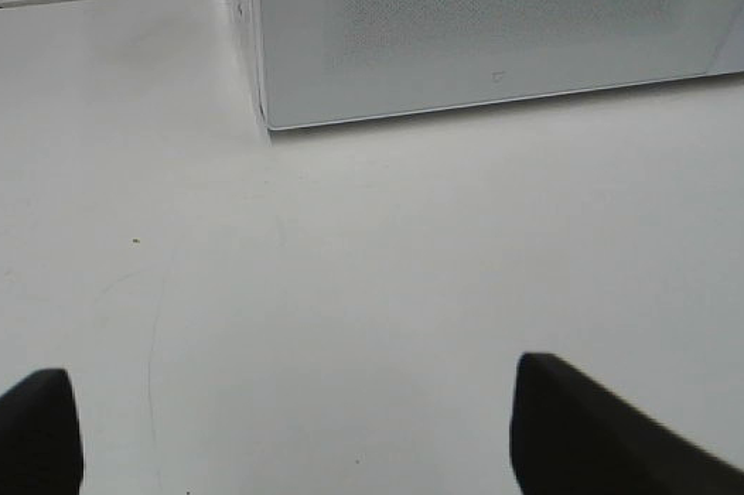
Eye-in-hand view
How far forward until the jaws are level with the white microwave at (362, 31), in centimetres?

39.7 cm ahead.

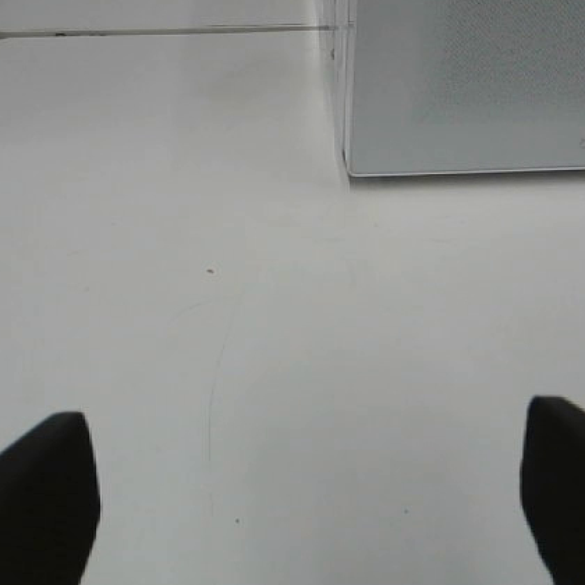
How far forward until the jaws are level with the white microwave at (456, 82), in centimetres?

38.5 cm ahead.

